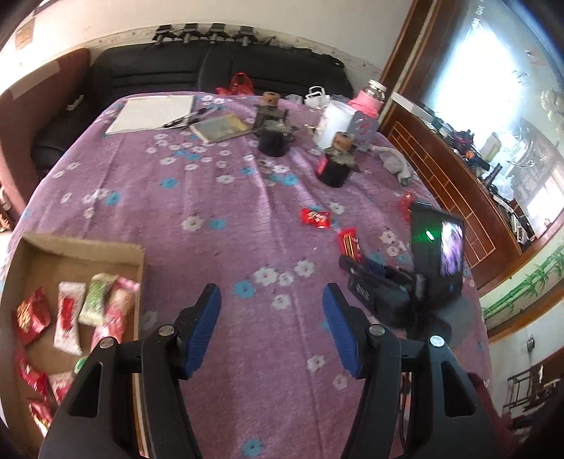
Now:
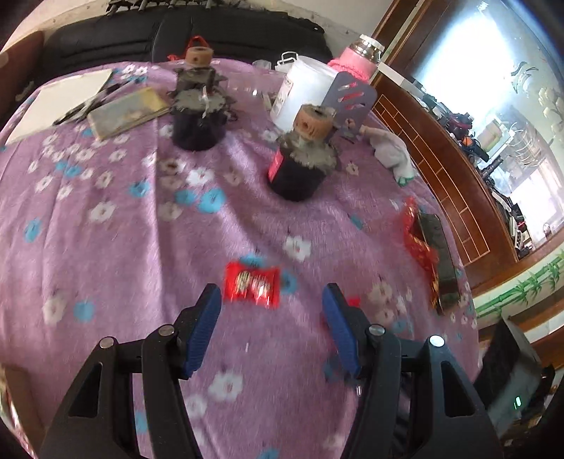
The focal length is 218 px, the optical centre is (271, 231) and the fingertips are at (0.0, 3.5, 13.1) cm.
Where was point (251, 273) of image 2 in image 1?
[316, 212]
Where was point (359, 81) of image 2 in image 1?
[369, 116]
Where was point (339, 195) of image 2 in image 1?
[359, 185]
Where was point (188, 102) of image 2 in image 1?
[272, 127]
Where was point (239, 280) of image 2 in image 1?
[310, 214]
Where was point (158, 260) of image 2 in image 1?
[267, 202]
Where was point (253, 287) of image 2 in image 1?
[317, 217]
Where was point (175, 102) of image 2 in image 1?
[264, 126]
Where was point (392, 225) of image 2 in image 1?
[395, 206]
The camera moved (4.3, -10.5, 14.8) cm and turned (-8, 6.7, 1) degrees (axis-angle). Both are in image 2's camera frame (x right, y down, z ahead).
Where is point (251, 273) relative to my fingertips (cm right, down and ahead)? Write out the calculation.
Same point in image 1: (316, 212)
Lens distortion: small
With the camera's turn undone = (316, 212) rotated by (8, -6.7, -1) degrees = (290, 181)
Shift in y = 181 - 273 = -92 px
Pixels from centre = 181 - 231 = -50 px
Depth = (focal length * move down - pixels from centre * move ahead) / shift = (218 * (-10.5) - (-50) * 14.8) / (-92) = (-2289 - (-740)) / (-92) = -1549 / (-92) = 16.8 cm
Right of the camera = (x - centre x) * depth / focal length = (251 - 271) * 16.8 / 218 = -1.5 cm
Down from the camera = (y - centre y) * depth / focal length = (273 - 231) * 16.8 / 218 = 3.2 cm
From the fingertips = (right, down, depth) - fingertips = (-1.5, 3.2, 16.8) - (0.0, 3.5, 13.1) = (-1.5, -0.3, 3.7) cm
Is that point where the fingertips would close? no
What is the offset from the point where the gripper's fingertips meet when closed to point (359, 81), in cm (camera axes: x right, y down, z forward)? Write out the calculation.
Same point in image 1: (369, 116)
Lens distortion: too large to triangulate
Depth by eye ≈ 20.2 cm
Right of the camera ≈ 10.7 cm
Down from the camera ≈ -18.2 cm
From the fingertips = (right, down, depth) - fingertips = (10.7, -18.2, 20.2) - (0.0, 3.5, 13.1) = (10.7, -21.7, 7.1) cm
Is that point where the fingertips would close? no
